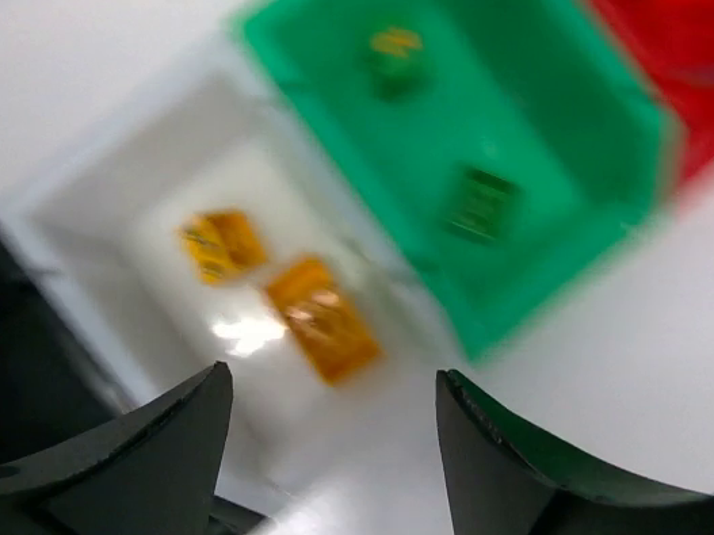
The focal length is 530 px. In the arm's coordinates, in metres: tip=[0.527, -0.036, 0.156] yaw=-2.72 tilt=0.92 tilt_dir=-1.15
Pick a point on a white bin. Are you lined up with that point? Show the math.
White bin: at (180, 182)
Going straight down, the gripper lands at: (340, 360)
Error right in the picture ≈ -0.089 m
Error up in the picture ≈ 0.093 m
Picture right, in the arm's axes = (cos(yaw), sin(yaw)) = (cos(-2.72), sin(-2.72)) = (-0.912, -0.409)
Picture up, in the arm's axes = (-sin(yaw), cos(yaw)) = (0.409, -0.912)
Move = error right × picture right + error up × picture up = -0.089 × (-0.912, -0.409) + 0.093 × (0.409, -0.912) = (0.119, -0.048) m
Target = tip + move = (0.527, -0.036) + (0.119, -0.048) = (0.646, -0.084) m
Distance to move = √(0.119² + (-0.048)²) = 0.128 m
Lined up (within 0.02 m)? 0.128 ≥ 0.02, so no
